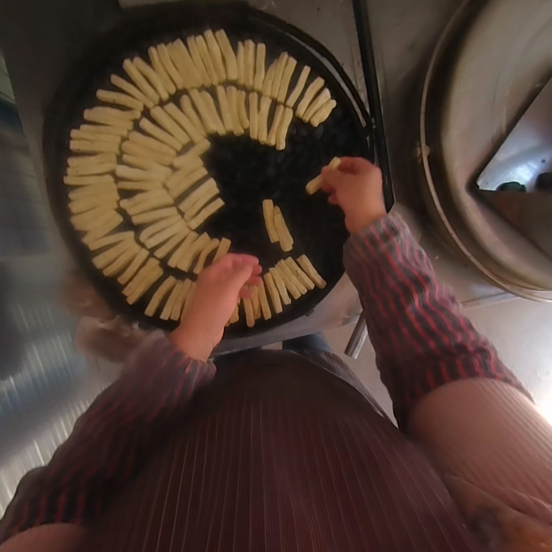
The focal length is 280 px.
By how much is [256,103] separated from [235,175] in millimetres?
129

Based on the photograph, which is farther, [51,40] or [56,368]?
[56,368]

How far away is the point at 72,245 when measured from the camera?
0.46 meters

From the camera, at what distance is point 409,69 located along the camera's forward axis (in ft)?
1.79

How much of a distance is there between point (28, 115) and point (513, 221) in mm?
861

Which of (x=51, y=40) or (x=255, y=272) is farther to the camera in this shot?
(x=51, y=40)

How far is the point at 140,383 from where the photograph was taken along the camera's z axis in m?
0.30

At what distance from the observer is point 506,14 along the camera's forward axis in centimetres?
43.5

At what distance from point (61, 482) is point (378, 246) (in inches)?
16.06

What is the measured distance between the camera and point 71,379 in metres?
0.82

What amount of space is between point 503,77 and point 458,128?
0.11 meters

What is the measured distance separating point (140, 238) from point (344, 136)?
0.41m

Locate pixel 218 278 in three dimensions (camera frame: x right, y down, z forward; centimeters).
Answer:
(-7.5, 0.2, 36.3)

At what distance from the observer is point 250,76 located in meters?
0.47

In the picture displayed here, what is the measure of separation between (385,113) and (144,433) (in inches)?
26.33

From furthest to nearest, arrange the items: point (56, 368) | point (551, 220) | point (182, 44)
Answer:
point (56, 368), point (182, 44), point (551, 220)

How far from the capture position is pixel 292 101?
1.595 ft

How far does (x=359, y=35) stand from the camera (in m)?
0.54

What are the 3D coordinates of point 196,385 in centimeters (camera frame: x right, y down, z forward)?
(-9.0, 12.4, 31.9)

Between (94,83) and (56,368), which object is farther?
(56,368)

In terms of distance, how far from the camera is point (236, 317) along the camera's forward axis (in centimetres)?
50.5

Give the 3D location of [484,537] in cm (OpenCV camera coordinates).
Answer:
(10.9, 13.6, 15.0)

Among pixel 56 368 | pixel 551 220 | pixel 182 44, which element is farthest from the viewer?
pixel 56 368
